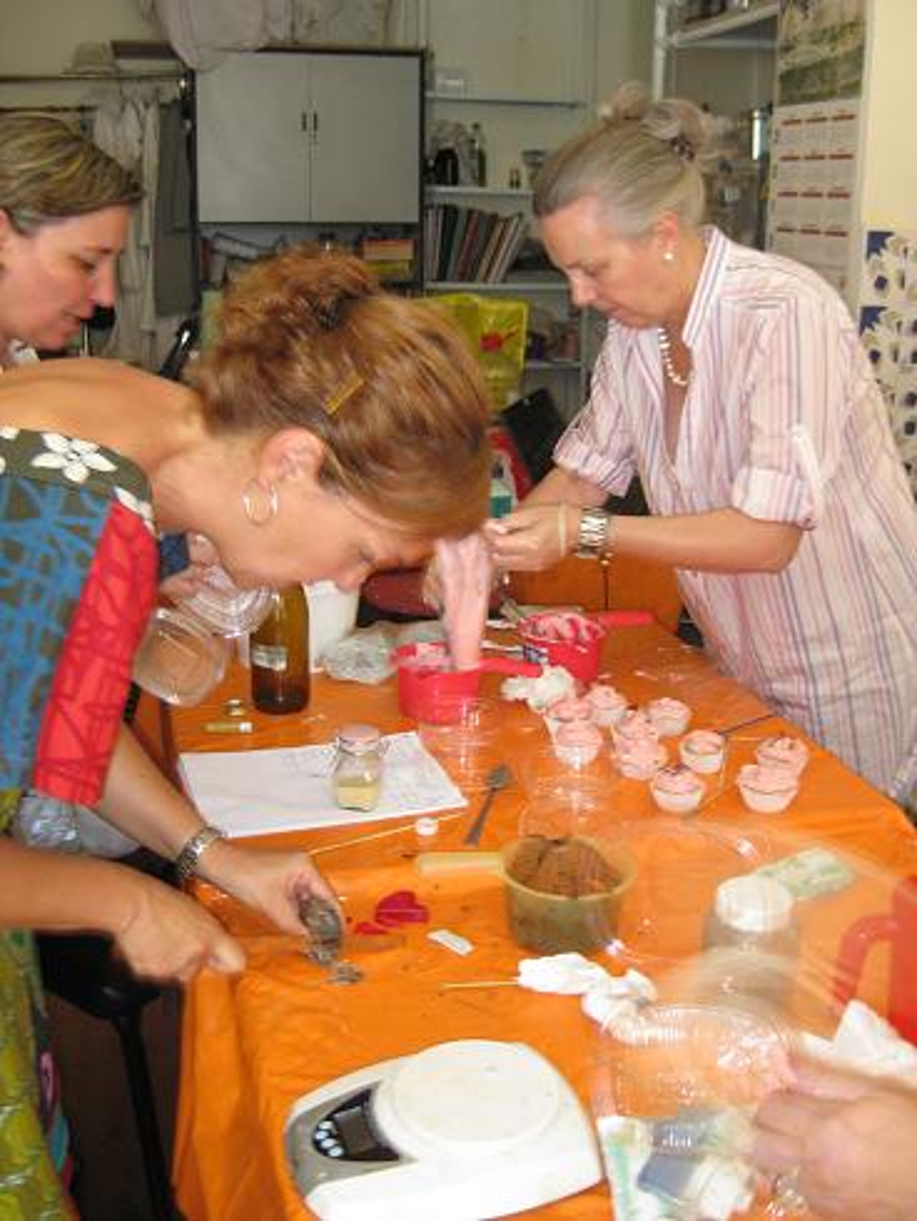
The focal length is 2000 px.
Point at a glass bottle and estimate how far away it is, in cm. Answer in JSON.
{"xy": [282, 654], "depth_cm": 204.4}
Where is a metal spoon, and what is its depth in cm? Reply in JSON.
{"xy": [487, 803], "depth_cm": 182.8}
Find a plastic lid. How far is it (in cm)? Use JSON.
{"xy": [753, 903], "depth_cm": 151.6}
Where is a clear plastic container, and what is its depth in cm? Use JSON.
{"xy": [753, 940], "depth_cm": 150.2}
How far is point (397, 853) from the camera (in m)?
1.735
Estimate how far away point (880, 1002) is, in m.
1.446
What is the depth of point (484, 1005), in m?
1.529
